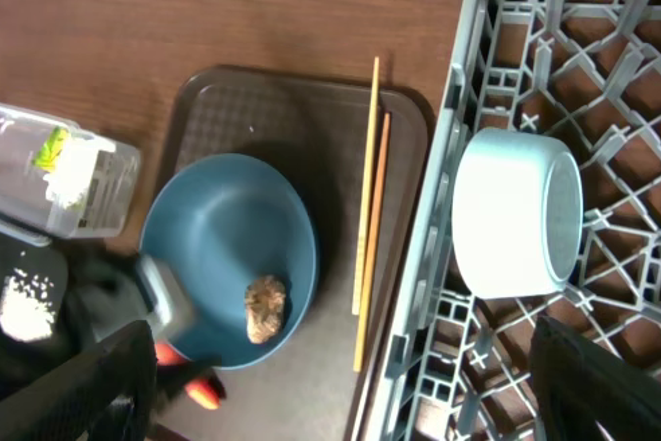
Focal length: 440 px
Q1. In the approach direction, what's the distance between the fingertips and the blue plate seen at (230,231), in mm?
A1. 328 mm

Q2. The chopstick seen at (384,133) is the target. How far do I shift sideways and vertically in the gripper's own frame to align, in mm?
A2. right by 34 mm, down by 46 mm

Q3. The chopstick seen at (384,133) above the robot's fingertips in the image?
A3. yes

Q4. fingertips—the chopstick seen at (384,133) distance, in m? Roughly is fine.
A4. 0.33 m

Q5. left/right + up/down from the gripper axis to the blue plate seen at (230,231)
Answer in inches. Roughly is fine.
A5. left by 5 in, down by 6 in

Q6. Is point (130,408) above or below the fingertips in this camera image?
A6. below

